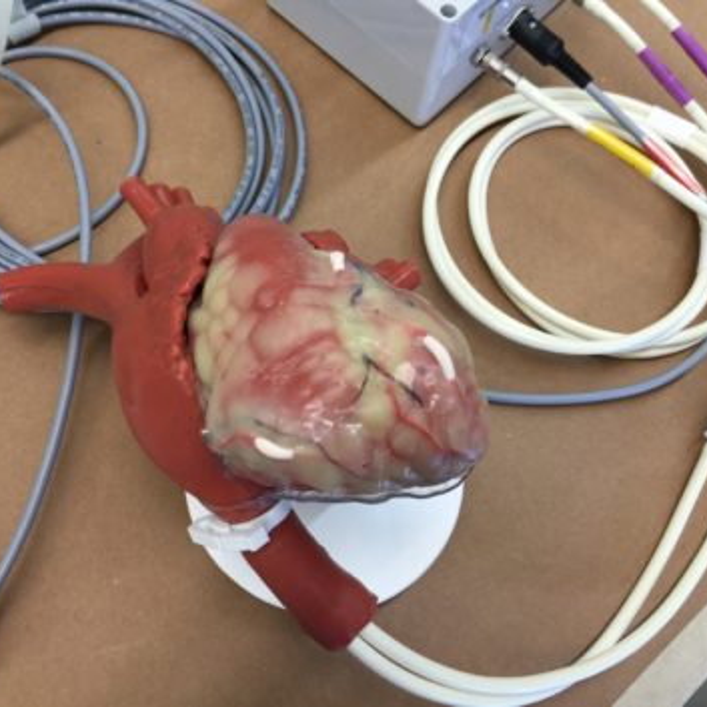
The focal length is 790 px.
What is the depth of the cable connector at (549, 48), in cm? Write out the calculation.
Endpoints: (513, 17), (588, 85)
Actual size ≈ 5.4 cm
Size in the image = sqrt((588 - 513)^2 + (85 - 17)^2) = 101 px
Depth = focal length * actual size / size in the image = 790 * 5.4 / 101 = 42.2 cm
